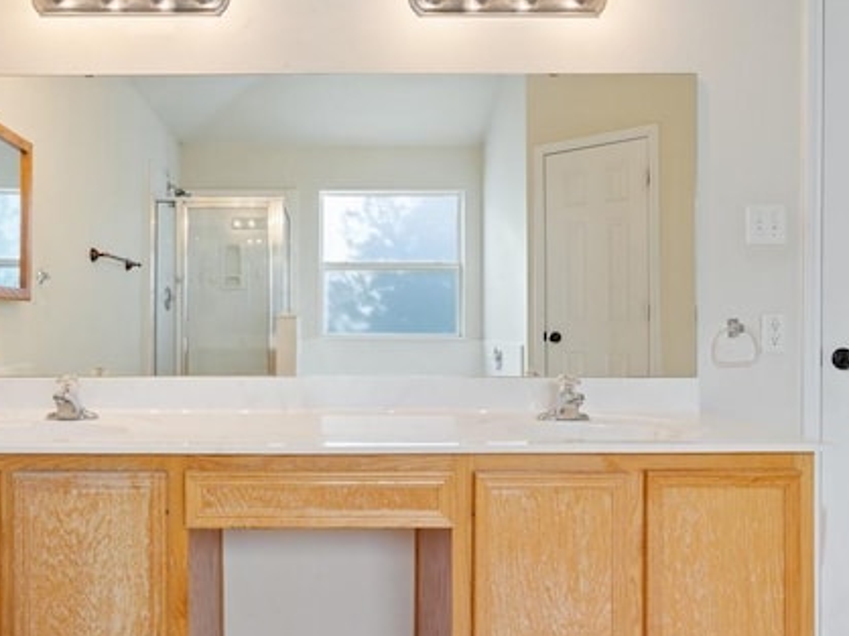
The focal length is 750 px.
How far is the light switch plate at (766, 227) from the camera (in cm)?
211.7
